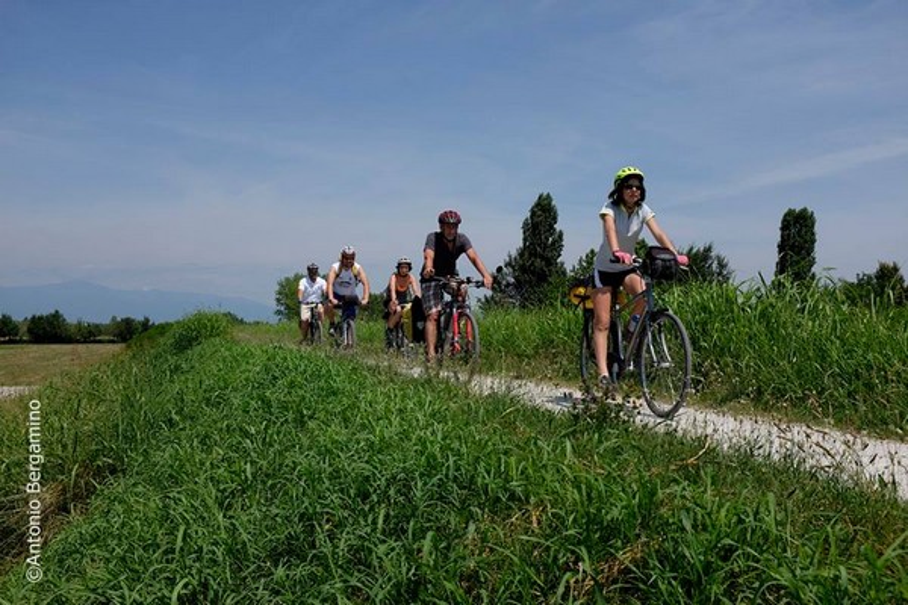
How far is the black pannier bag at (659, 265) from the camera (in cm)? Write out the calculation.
Endpoints: (643, 265), (679, 265)
True size ~ 29.6 cm
Size in pixels = 679 - 643 = 36 px
Focal length ~ 700 px
Depth = focal length * true size / size in pixels = 700 * 29.6 / 36 = 575.6 cm
